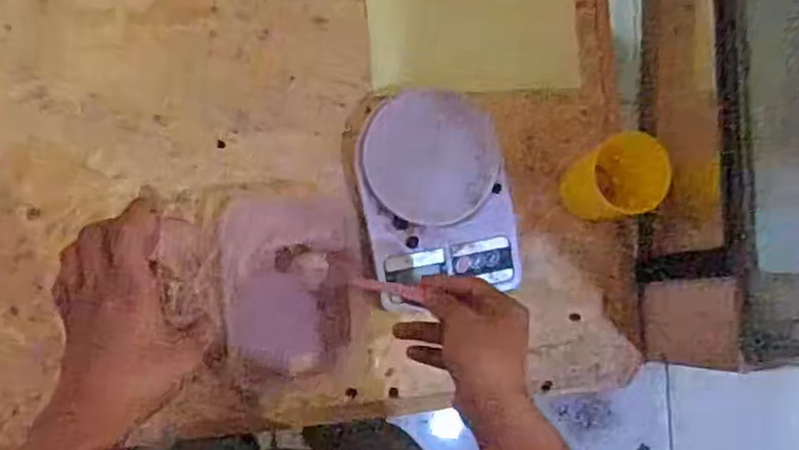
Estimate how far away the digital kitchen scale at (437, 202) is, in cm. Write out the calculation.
Opposite edges: (416, 89), (416, 283)
True size ≈ 18.3 cm
Apparent size = 283 - 89 = 194 px
Focal length ≈ 730 px
Distance from the camera = focal length × true size / apparent size = 730 × 18.3 / 194 = 68.9 cm
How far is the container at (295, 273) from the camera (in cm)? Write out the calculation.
Opposite edges: (288, 191), (288, 377)
True size ≈ 17.0 cm
Apparent size = 377 - 191 = 186 px
Distance from the camera = focal length × true size / apparent size = 730 × 17.0 / 186 = 66.7 cm
